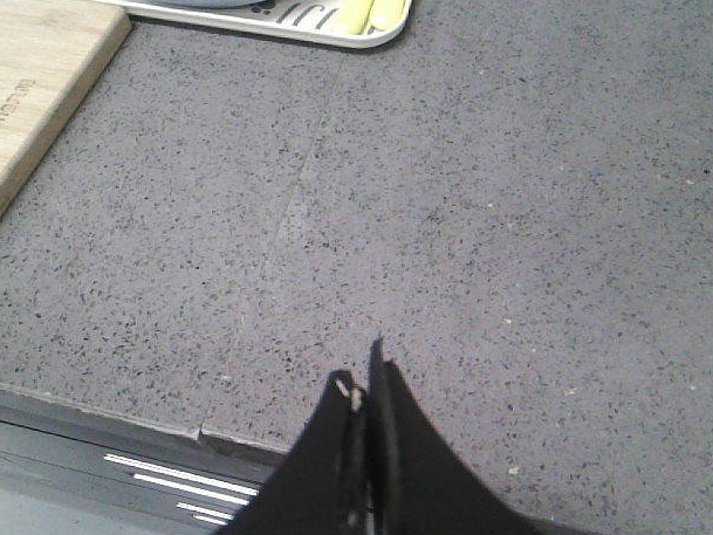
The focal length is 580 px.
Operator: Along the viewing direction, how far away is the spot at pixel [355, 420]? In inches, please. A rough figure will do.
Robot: 4 inches
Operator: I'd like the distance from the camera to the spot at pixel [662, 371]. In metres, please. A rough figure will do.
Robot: 0.28 metres
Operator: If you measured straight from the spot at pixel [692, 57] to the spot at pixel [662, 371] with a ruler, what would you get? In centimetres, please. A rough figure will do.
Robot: 24 centimetres
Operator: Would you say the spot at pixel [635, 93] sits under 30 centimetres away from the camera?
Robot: No
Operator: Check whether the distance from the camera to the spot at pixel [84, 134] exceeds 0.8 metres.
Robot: No
